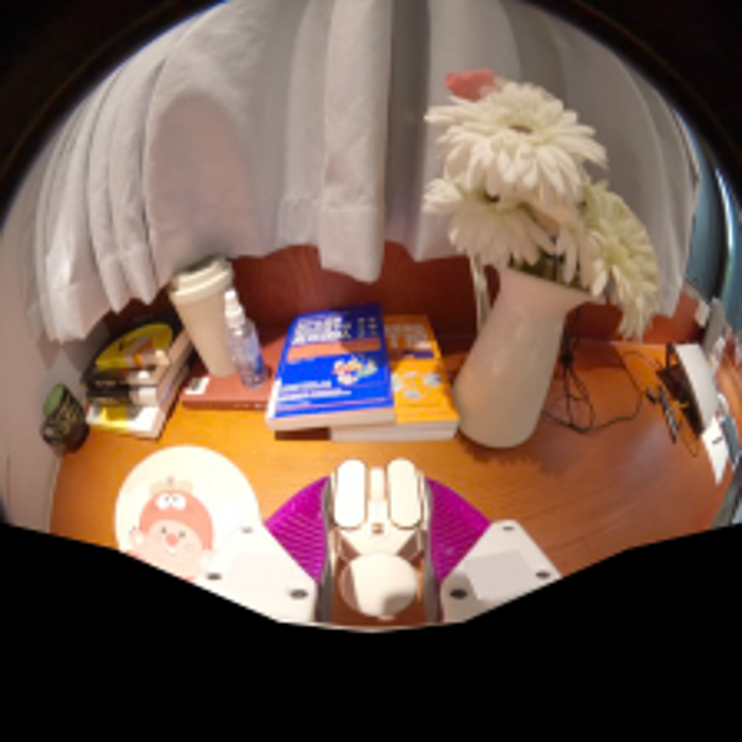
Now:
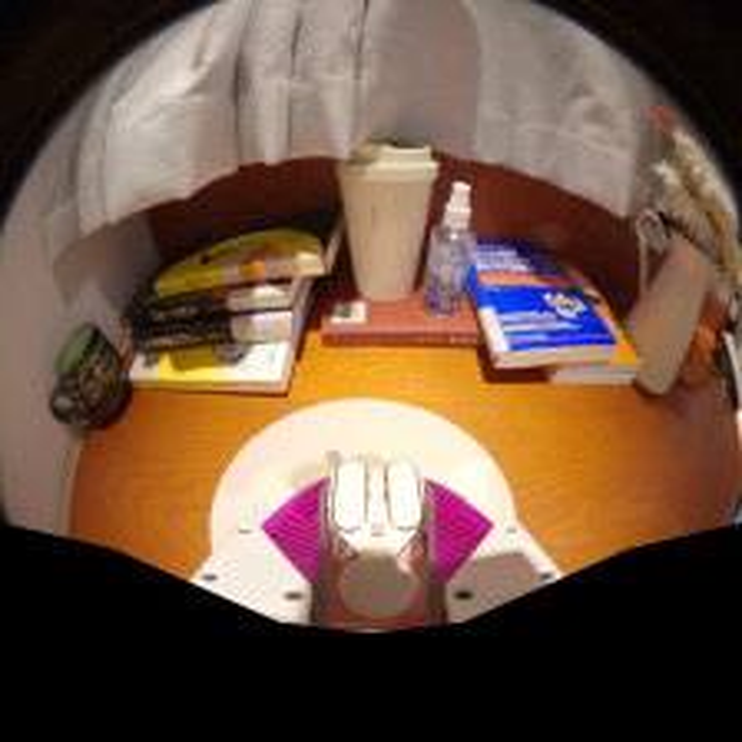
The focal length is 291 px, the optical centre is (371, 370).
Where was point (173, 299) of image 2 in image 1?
[105, 374]
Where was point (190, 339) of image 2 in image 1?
[114, 401]
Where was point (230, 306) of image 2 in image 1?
[129, 382]
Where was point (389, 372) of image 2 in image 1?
[214, 429]
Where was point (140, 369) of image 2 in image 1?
[92, 415]
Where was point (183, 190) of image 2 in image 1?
[81, 336]
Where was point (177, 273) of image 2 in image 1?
[107, 355]
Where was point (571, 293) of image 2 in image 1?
[371, 356]
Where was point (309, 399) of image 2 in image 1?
[168, 443]
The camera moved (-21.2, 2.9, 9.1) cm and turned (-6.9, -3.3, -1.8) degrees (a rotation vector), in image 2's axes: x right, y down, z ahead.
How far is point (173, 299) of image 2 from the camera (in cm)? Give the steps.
Same point in image 1: (105, 374)
Lens distortion: too large to triangulate
Depth by eye ≈ 25.2 cm
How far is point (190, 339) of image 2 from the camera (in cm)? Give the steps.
Same point in image 1: (114, 401)
Lens distortion: too large to triangulate
Depth by eye ≈ 25.6 cm
